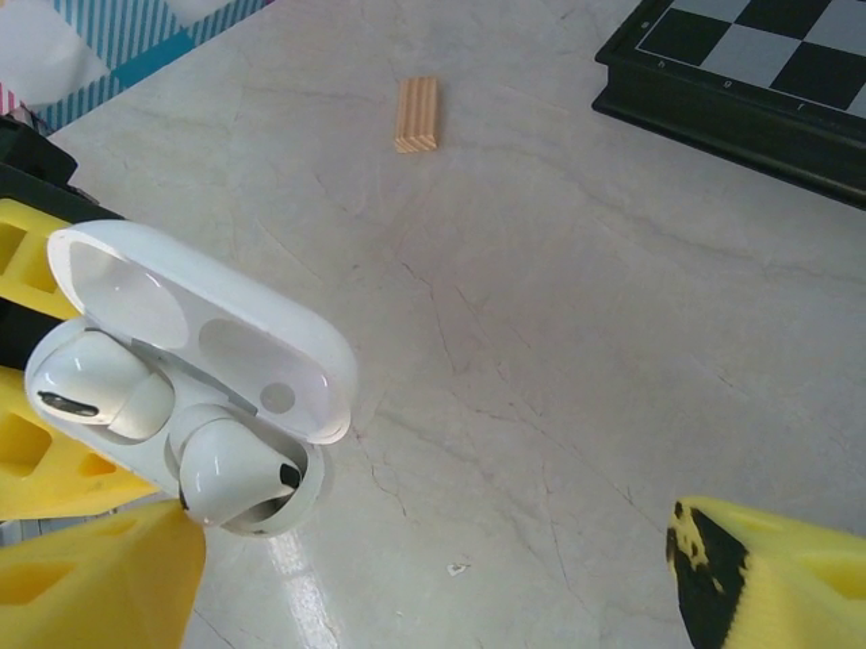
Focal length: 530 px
If the gripper is at the image centre, which way, left or right, must it move in the image to reach the white charging case at (233,344)?
Left
Cutting the print down the middle and keeping only the left piece, would you still have most of the white earbud at (91,381)?
Yes
Would lifting the chessboard at (755,81) straight up in the picture leave it on the right side of the image?
Yes
Of two statements, 'the white earbud at (91,381) is left of the centre' and 'the white earbud at (91,381) is right of the centre', which is false, the first or the second?
The second
